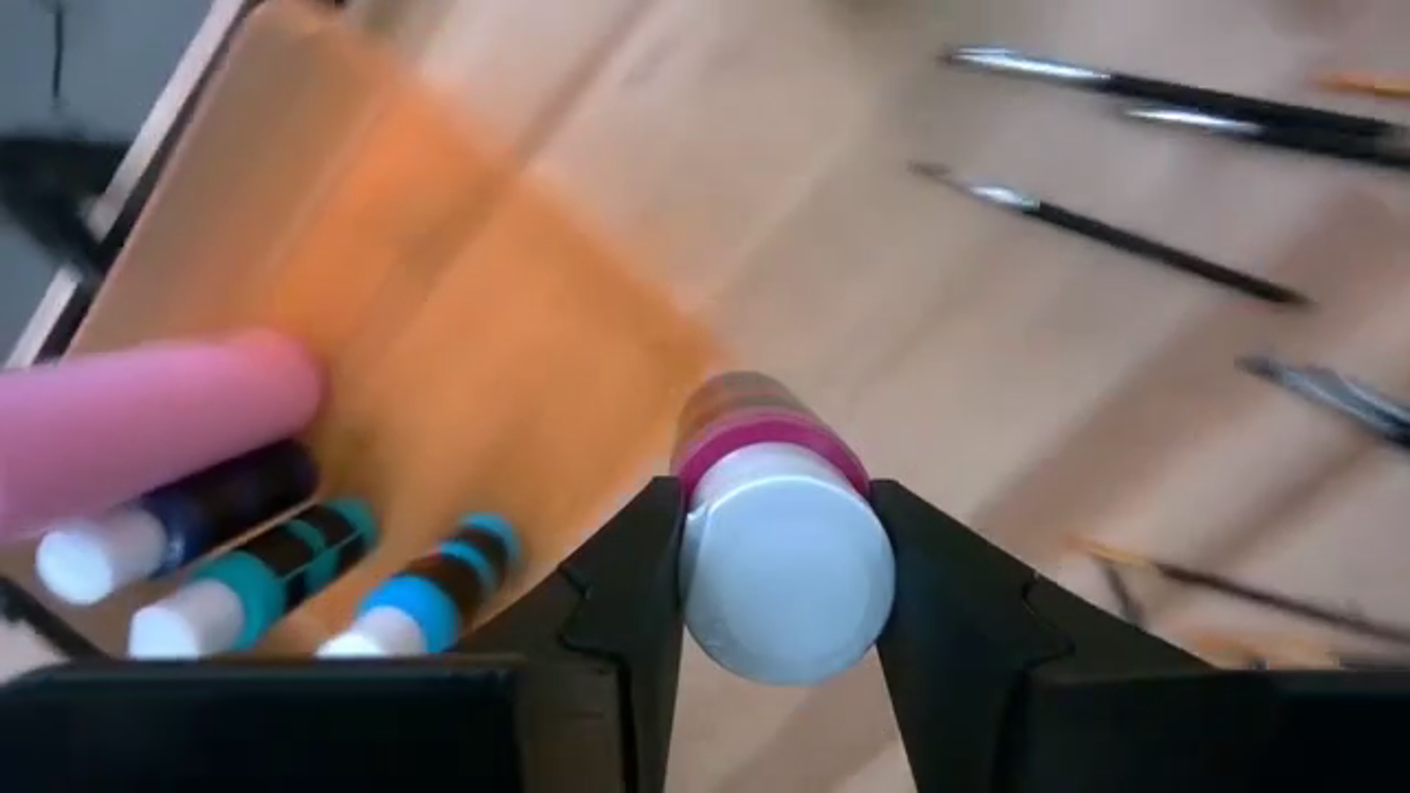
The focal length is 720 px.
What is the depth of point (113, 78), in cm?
30.0
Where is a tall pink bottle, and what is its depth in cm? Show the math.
Position in the image: (120, 419)
Opposite edges: (133, 348), (167, 481)
Size in pixels = sqrt((167 - 133)^2 + (481 - 348)^2) = 137 px
Physical size ≈ 4.6 cm
Distance from the camera = focal length * physical size / size in pixels = 720 * 4.6 / 137 = 24.2 cm
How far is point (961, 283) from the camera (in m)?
0.27
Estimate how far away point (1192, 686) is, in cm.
4.2
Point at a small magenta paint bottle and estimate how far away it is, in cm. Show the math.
Position in the image: (785, 549)
Opposite edges: (684, 535), (877, 520)
Size in pixels = sqrt((877 - 684)^2 + (535 - 520)^2) = 194 px
Physical size ≈ 2.3 cm
Distance from the camera = focal length * physical size / size in pixels = 720 * 2.3 / 194 = 8.5 cm
